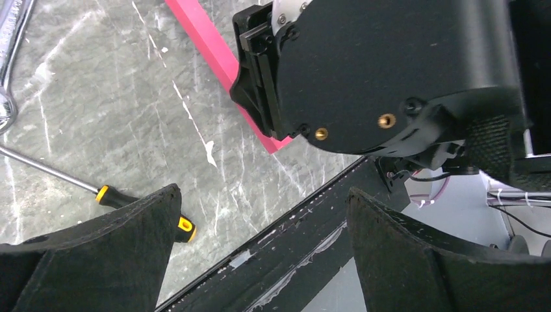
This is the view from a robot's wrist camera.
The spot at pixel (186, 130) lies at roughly 0.33 m from the camera.
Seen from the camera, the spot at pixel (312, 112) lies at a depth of 0.09 m.
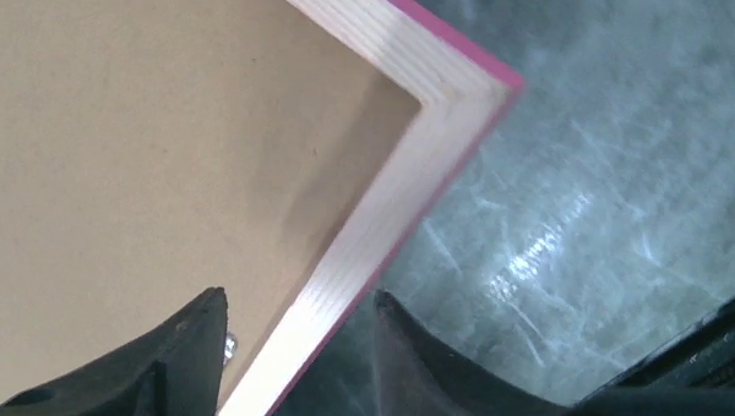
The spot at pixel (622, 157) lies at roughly 0.20 m from the camera.
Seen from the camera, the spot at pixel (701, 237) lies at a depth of 0.20 m.
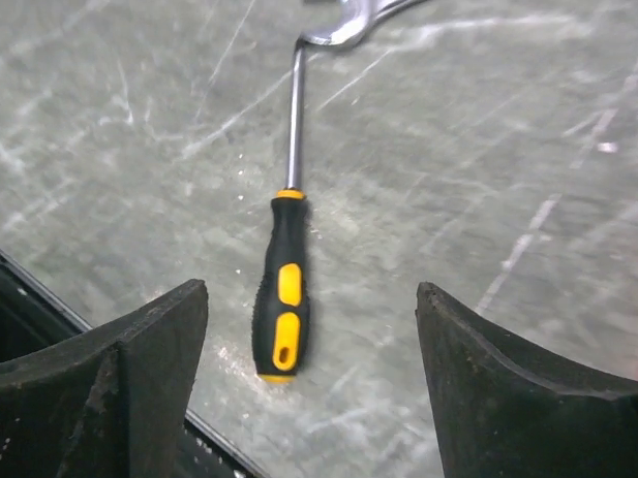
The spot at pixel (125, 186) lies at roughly 0.29 m from the camera.
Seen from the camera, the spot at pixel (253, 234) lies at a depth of 0.27 m.
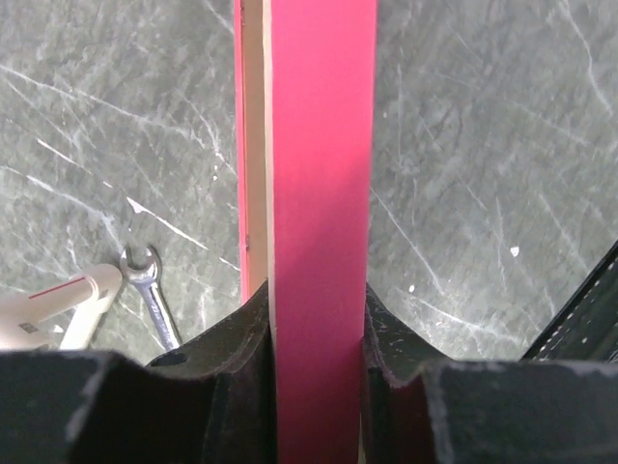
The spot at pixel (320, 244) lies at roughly 0.10 m from the camera.
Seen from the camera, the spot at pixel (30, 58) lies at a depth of 0.44 m.
